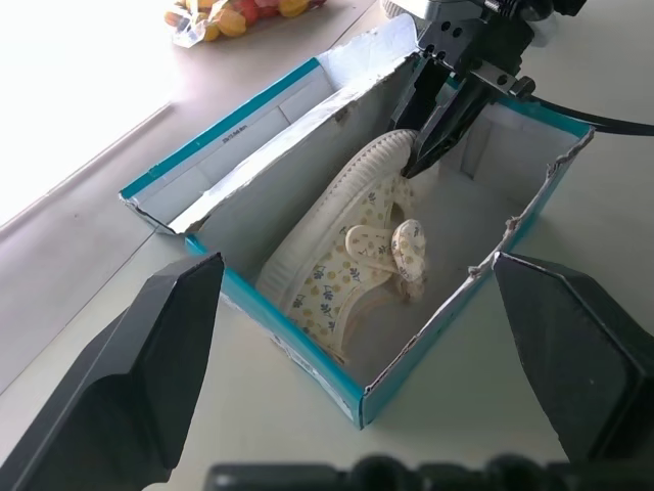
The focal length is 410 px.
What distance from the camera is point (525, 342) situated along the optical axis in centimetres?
8.8

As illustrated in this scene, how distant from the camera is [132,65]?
1.407ft

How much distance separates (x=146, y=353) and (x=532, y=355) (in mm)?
76

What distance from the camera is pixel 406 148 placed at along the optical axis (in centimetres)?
25.9

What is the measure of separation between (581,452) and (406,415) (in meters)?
0.175

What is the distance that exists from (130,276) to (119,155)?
125mm

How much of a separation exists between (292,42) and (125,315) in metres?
0.432

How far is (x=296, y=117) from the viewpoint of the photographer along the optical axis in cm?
34.7

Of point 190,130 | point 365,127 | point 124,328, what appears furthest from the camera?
point 190,130

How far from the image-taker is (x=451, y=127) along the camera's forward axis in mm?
246

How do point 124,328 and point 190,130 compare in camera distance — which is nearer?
point 124,328

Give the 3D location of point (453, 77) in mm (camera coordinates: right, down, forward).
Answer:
(81, -109, 259)

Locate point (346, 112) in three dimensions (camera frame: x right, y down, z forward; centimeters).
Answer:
(1.3, -8.8, 26.5)

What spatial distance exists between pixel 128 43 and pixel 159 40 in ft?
0.116

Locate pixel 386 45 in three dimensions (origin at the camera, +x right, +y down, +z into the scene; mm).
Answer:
(44, -148, 295)

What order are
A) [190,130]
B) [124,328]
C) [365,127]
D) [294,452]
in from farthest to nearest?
1. [190,130]
2. [365,127]
3. [294,452]
4. [124,328]

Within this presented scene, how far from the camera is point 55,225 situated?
325 millimetres

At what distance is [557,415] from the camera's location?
0.076 metres

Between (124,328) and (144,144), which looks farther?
(144,144)

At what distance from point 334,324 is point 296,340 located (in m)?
0.042

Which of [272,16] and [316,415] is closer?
[316,415]

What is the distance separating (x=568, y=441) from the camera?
0.073 m

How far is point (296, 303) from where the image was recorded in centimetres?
23.9
